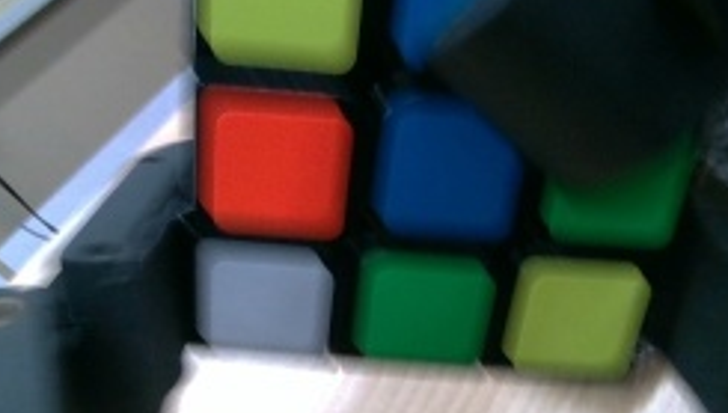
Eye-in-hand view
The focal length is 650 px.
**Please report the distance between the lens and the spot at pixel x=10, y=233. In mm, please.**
1459 mm.

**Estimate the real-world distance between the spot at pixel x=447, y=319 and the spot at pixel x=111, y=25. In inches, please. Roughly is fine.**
66 in.

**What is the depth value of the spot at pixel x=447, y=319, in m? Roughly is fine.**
0.08 m.

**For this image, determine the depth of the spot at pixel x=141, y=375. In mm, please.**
74 mm.

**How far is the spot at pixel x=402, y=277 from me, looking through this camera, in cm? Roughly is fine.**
8 cm.

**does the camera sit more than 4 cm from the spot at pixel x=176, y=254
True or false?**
True.

